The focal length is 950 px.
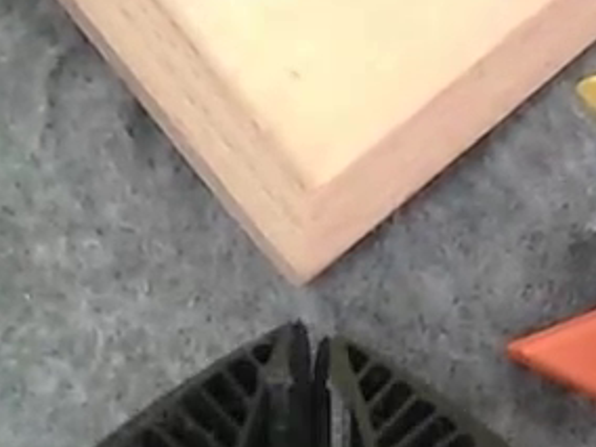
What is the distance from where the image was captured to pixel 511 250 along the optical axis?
16.4 cm

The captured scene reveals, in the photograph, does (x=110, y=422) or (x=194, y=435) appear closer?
(x=194, y=435)

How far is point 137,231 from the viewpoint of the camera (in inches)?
5.91

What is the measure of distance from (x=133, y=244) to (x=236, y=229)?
1.6 cm

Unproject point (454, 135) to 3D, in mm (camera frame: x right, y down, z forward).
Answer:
(26, -14, 155)

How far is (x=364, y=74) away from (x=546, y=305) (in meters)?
0.051

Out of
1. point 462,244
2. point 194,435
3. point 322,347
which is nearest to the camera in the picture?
point 194,435

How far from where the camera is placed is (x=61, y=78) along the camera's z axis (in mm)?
150

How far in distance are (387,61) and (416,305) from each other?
0.041 metres

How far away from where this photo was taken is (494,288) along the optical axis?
162 millimetres

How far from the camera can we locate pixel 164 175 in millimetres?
152

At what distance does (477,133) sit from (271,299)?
0.142 ft

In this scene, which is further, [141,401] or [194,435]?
[141,401]

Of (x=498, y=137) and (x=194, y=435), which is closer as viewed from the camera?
(x=194, y=435)

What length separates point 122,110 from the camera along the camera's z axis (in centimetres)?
15.2

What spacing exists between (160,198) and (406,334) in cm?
4.6

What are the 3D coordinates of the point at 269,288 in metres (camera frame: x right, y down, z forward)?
(-0.005, 0.010, 0.154)

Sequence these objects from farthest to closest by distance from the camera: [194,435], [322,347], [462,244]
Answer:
[462,244]
[322,347]
[194,435]

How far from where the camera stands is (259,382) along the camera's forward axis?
0.121 meters

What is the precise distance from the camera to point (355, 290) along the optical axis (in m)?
0.157

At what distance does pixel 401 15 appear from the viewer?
0.530ft

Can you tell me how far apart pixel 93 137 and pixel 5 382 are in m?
0.039

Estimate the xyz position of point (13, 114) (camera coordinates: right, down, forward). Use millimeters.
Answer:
(-43, -17, 148)
